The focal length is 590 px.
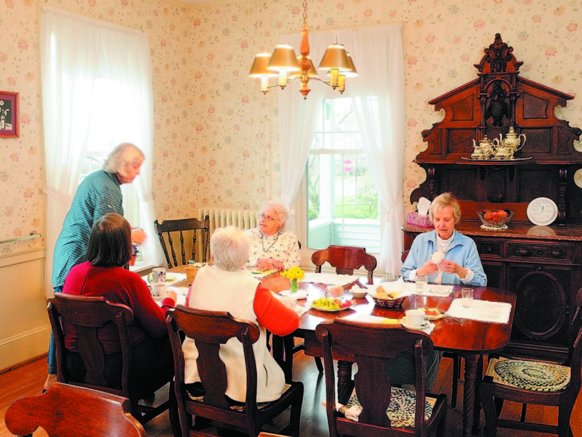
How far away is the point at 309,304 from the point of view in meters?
3.00

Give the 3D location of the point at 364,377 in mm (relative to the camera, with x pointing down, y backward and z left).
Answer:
(581, -2177, -269)

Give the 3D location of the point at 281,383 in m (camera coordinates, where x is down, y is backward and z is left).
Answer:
(0.72, -2.61, 0.04)

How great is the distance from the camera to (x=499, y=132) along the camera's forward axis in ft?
14.8

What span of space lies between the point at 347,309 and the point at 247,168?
2.90m

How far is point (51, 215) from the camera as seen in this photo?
13.7 ft

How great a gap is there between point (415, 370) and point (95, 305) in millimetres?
1335

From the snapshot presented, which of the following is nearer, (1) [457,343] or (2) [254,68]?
(1) [457,343]

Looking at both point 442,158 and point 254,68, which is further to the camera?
point 442,158

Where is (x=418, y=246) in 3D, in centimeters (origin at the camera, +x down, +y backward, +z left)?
(17, -361, -77)

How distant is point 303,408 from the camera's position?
3.42 m

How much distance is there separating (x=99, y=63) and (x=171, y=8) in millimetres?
1108

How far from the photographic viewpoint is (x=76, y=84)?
14.4 feet

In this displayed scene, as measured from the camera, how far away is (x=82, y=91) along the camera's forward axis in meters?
4.45

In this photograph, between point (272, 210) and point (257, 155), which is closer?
point (272, 210)

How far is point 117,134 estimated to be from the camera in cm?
490

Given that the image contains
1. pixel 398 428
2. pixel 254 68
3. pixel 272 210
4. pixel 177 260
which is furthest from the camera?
pixel 177 260

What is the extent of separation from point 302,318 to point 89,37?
9.66ft

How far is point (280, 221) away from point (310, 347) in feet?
5.00

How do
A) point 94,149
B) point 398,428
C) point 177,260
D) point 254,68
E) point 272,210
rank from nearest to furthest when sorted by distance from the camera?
1. point 398,428
2. point 254,68
3. point 272,210
4. point 94,149
5. point 177,260

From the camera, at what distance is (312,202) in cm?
543

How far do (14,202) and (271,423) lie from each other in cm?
229

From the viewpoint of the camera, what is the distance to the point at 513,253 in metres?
4.15
